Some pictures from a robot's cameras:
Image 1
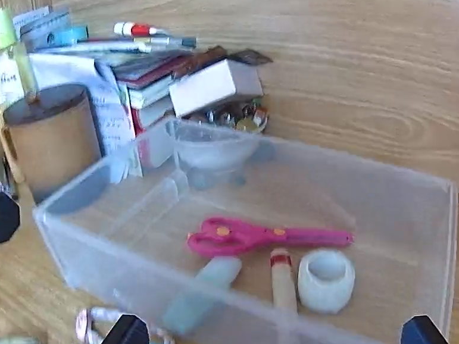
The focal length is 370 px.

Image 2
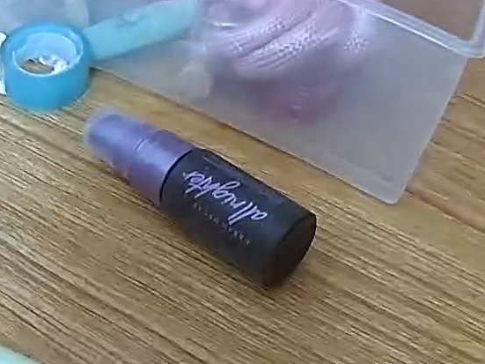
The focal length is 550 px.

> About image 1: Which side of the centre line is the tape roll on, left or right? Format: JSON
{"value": "right"}
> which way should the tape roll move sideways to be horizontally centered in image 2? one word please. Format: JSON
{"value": "right"}
